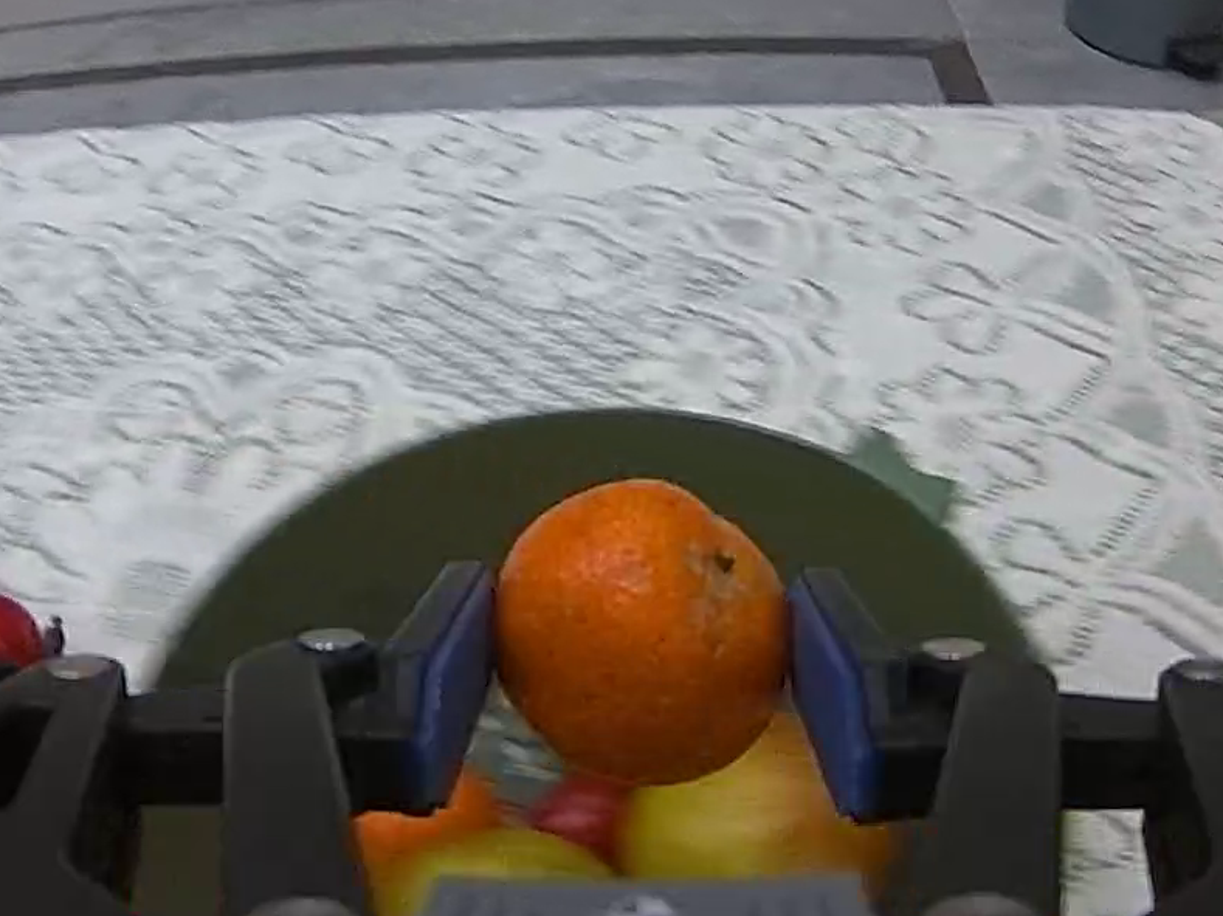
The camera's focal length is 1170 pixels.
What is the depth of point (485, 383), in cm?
43.0
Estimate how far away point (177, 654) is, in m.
0.241
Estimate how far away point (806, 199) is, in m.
0.518
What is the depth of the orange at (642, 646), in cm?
14.5
